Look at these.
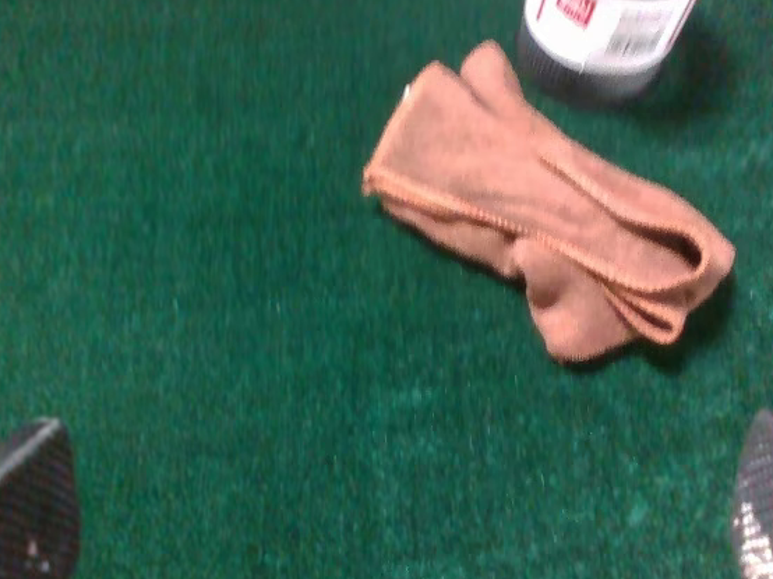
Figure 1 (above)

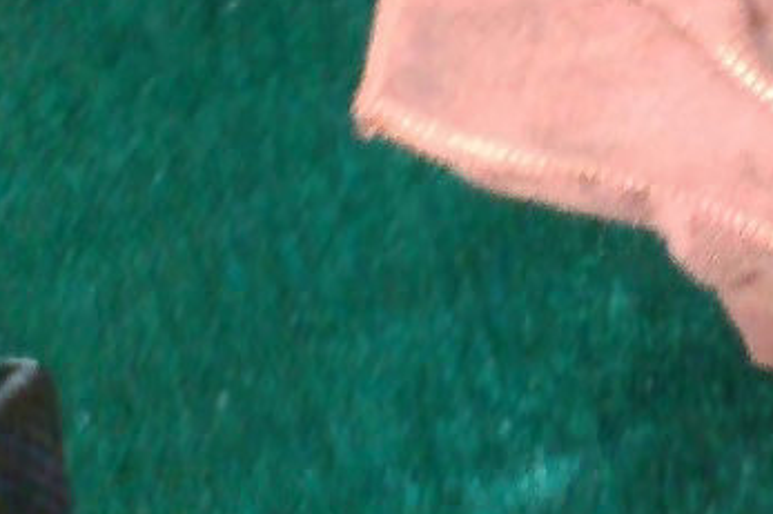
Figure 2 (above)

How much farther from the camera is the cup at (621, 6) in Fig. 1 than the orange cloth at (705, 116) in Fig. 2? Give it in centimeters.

7.4

